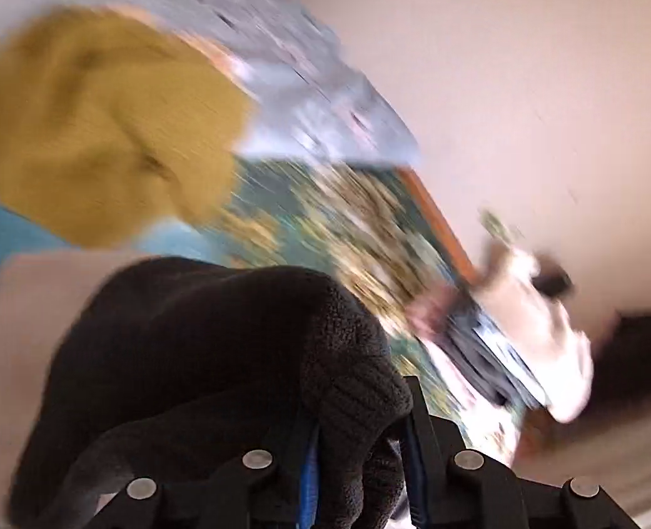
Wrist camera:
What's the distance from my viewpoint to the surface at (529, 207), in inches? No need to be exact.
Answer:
Around 78 in
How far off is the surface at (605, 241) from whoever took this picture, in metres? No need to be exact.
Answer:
Around 1.75 m
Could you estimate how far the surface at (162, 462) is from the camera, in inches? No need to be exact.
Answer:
Around 4 in
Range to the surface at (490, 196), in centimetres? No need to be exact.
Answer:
Around 211 cm
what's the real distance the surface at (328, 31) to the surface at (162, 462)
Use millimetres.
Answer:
Around 1722 mm
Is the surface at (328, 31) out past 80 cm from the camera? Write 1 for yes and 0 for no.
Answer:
1
